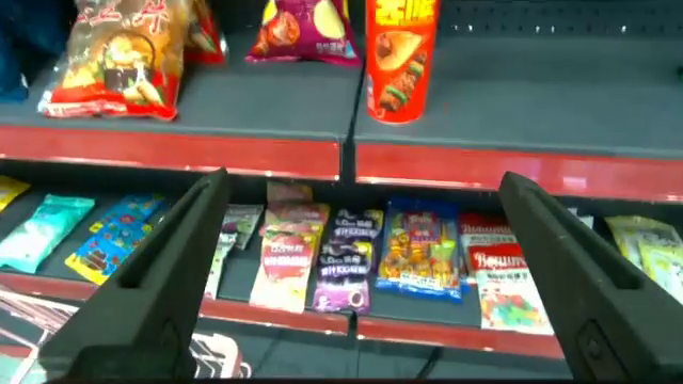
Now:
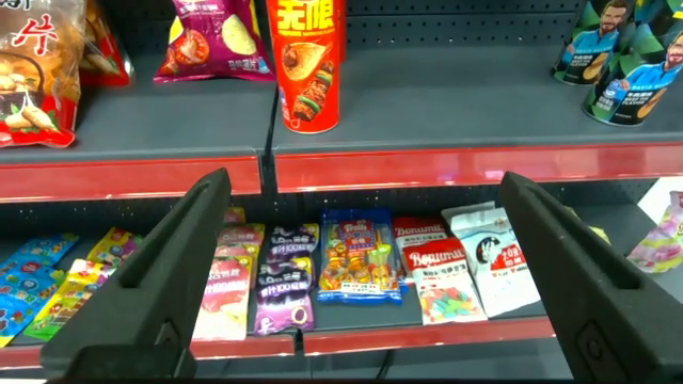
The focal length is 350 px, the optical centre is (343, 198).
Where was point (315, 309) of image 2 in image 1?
[372, 295]
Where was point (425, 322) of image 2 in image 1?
[483, 326]
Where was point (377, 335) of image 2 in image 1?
[431, 330]
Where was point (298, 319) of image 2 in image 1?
[354, 302]
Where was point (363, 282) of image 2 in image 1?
[423, 275]
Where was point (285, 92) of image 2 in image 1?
[373, 81]
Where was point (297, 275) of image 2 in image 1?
[357, 259]
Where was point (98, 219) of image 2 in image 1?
[187, 183]
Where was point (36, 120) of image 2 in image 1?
[147, 94]
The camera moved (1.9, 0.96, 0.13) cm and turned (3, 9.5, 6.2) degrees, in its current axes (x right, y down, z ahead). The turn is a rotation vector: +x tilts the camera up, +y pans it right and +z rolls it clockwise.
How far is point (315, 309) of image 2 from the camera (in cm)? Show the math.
Match in image 1: (372, 295)
Lens distortion: small
Without the rotation = (372, 295) rotated by (-3, -9.5, -6.2) degrees = (325, 314)
Disparity in x = 325 - 315 = 10 px
Pixels from centre = 325 - 343 = -18 px
Depth = (focal length × move right - pixels from centre × move ahead) / disparity = (350 × 1.9 - (-18) × 0.13) / 10 = (665 - (-2.34)) / 10 = 667.34 / 10 = 66.7 cm
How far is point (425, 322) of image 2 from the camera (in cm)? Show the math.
Match in image 1: (483, 326)
Lens distortion: small
Without the rotation = (483, 326) rotated by (-3, -9.5, -6.2) degrees = (435, 327)
Disparity in x = 435 - 425 = 10 px
Pixels from centre = 435 - 343 = 92 px
Depth = (focal length × move right - pixels from centre × move ahead) / disparity = (350 × 1.9 - 92 × 0.13) / 10 = (665 - 11.96) / 10 = 653.04 / 10 = 65.3 cm
